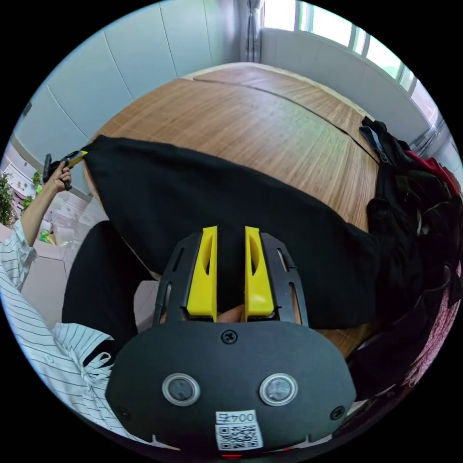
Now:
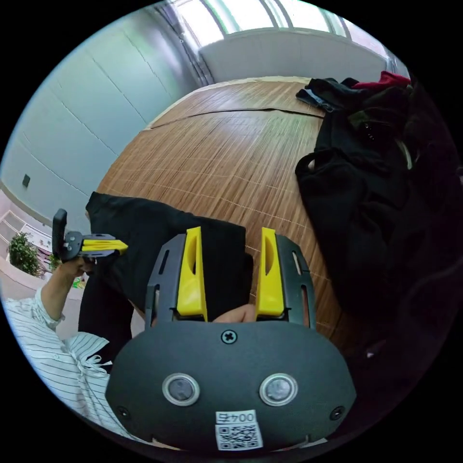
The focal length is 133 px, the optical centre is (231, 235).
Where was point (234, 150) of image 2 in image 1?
[326, 159]
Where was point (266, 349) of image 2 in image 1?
on the gripper
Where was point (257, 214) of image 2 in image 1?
hidden
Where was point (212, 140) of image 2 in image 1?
[300, 132]
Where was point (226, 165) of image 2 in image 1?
[322, 172]
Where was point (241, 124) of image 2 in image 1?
[323, 132]
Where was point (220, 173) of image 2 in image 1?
[318, 177]
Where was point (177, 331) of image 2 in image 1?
on the gripper
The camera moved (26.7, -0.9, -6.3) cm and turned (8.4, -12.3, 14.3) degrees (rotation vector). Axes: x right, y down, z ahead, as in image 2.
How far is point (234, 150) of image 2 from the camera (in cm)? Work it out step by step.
In image 1: (326, 159)
Lens distortion: too large to triangulate
Estimated depth ≈ 33.2 cm
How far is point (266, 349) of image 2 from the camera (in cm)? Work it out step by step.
In image 1: it moves with the camera, so can't triangulate
Estimated depth ≈ 3.9 cm
